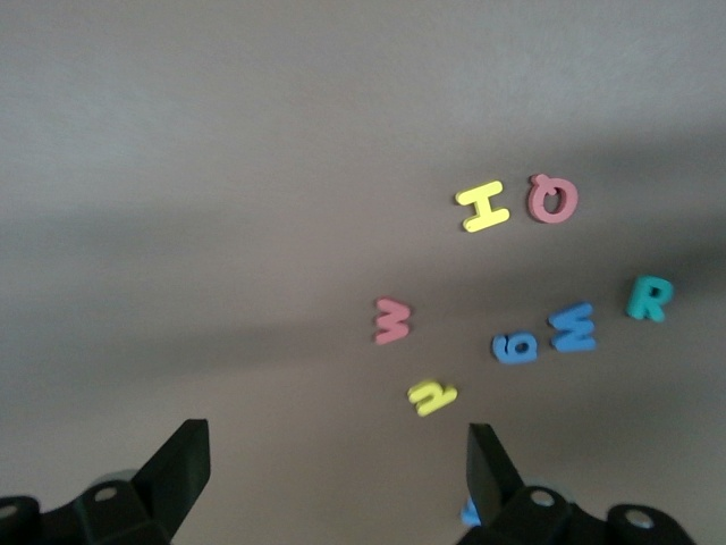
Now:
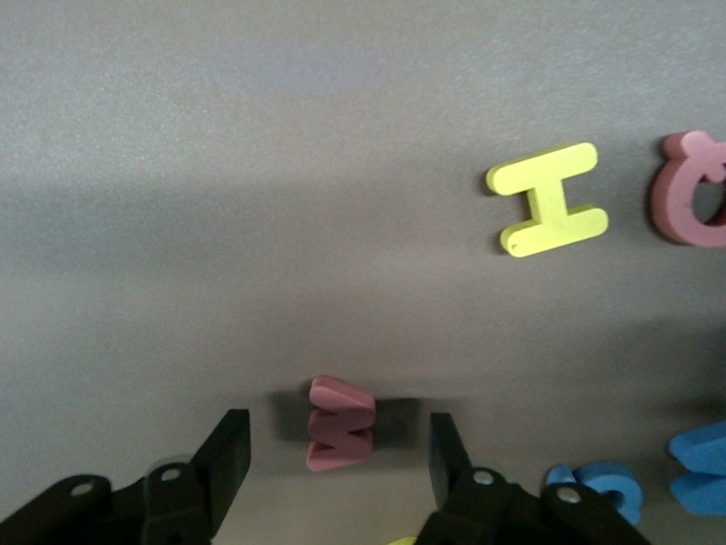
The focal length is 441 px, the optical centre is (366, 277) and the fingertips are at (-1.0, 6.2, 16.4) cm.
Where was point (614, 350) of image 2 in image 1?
[518, 273]
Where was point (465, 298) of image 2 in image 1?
[449, 253]
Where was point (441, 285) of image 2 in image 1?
[438, 247]
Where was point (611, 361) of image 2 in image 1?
[517, 279]
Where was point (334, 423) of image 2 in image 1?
[389, 318]
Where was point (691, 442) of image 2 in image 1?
[557, 315]
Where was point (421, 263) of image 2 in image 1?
[428, 238]
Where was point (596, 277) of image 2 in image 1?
[506, 239]
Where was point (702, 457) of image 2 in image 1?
[562, 322]
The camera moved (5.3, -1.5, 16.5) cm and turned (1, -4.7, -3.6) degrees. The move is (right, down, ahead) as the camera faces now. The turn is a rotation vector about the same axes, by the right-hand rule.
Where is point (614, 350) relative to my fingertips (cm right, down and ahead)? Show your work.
In image 1: (518, 273)
Lens distortion: small
Without the rotation = (518, 273) rotated by (-1, 4.7, 3.6) degrees = (559, 292)
Parallax in y = 292 - 350 = -58 px
Pixels from centre = 292 - 277 = 15 px
Depth = (focal length × move down - pixels from centre × move ahead) / parallax = (441 × (-1.5) - 15 × 16.5) / (-58) = (-661.5 - 247.5) / (-58) = -909 / (-58) = 15.7 cm
Right of the camera = (x - centre x) × depth / focal length = (614 - 366) × 15.7 / 441 = 8.8 cm
Down from the camera = (y - centre y) × depth / focal length = (350 - 277) × 15.7 / 441 = 2.6 cm
Offset = (right, down, depth) - fingertips = (8.8, 2.6, 15.7) - (-1.0, 6.2, 16.4) = (9.8, -3.6, -0.7) cm
Between the fingers? no
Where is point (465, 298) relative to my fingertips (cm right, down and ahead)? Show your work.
In image 1: (449, 253)
Lens distortion: small
Without the rotation = (449, 253) rotated by (-1, 4.7, 3.6) degrees = (488, 267)
Parallax in y = 267 - 298 = -31 px
Pixels from centre = 267 - 277 = -10 px
Depth = (focal length × move down - pixels from centre × move ahead) / parallax = (441 × (-1.5) - (-10) × 16.5) / (-31) = (-661.5 - (-165)) / (-31) = -496.5 / (-31) = 16.0 cm
Right of the camera = (x - centre x) × depth / focal length = (465 - 366) × 16.0 / 441 = 3.6 cm
Down from the camera = (y - centre y) × depth / focal length = (298 - 277) × 16.0 / 441 = 0.8 cm
Offset = (right, down, depth) - fingertips = (3.6, 0.8, 16.0) - (-1.0, 6.2, 16.4) = (4.6, -5.4, -0.4) cm
Between the fingers? no
